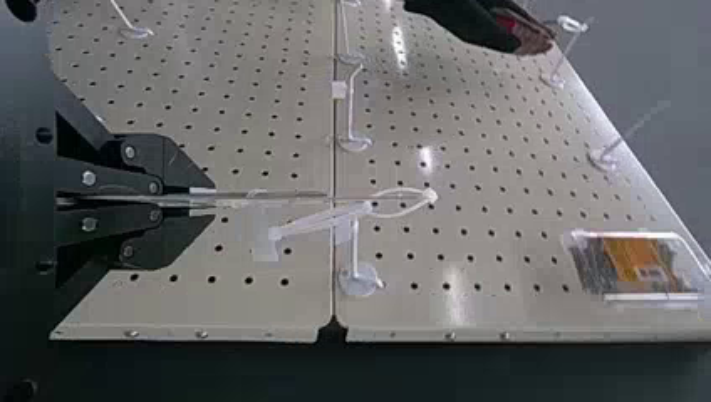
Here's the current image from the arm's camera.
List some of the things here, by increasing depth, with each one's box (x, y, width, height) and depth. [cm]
- clear plastic box: [562, 229, 149, 78], 29.5 cm
- white plastic hook: [337, 64, 35, 88], 40.8 cm
- white plastic hook: [587, 100, 84, 71], 46.0 cm
- white plastic hook: [109, 0, 45, 39], 47.7 cm

